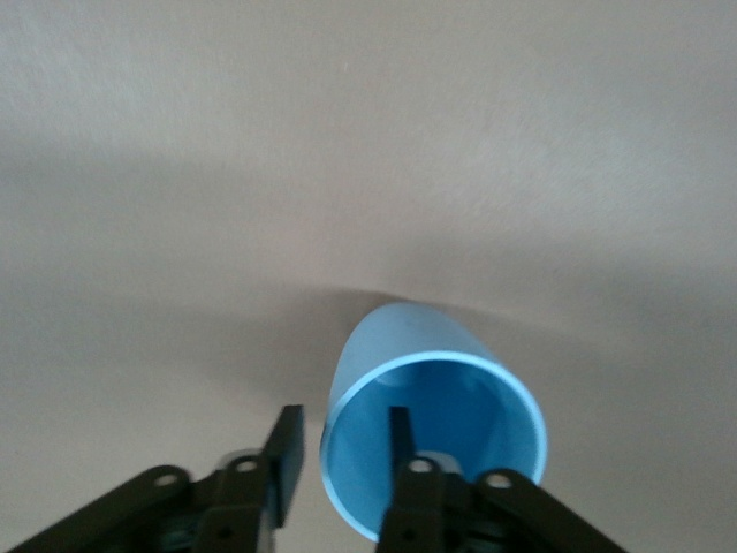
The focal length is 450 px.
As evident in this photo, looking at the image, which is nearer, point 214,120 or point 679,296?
point 214,120

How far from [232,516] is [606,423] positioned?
24.1 centimetres

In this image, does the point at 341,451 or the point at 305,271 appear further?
the point at 305,271

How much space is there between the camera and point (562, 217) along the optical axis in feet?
0.76

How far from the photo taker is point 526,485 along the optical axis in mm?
108

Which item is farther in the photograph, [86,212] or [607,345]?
[607,345]

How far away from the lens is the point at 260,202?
0.22m

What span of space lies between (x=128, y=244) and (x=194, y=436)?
4.32 inches

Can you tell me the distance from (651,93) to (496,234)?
102mm

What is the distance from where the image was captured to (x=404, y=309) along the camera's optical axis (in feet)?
0.72

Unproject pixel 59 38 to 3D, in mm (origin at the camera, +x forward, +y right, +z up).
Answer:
(199, -140, 109)

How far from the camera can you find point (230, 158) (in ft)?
0.70

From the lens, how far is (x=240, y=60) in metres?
0.20

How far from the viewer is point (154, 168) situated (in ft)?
0.70

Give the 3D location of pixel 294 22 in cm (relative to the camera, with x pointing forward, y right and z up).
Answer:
(20.3, -3.6, 11.8)

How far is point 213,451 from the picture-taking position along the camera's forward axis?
24.9 centimetres

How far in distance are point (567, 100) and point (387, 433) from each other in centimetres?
18.3

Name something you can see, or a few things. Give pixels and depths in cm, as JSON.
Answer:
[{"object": "blue cup", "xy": [434, 406], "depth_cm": 22.1}]
